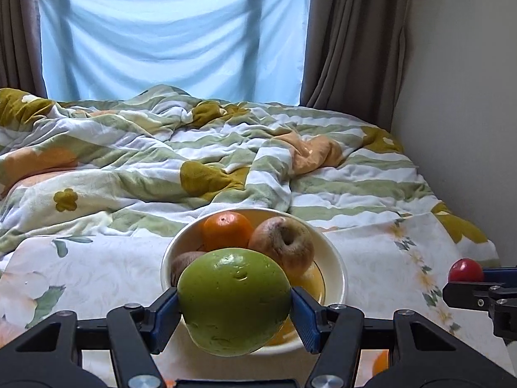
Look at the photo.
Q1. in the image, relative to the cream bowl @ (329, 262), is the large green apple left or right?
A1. left

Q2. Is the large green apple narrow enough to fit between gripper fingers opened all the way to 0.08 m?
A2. yes

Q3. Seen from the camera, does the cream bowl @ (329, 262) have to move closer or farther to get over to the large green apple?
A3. closer

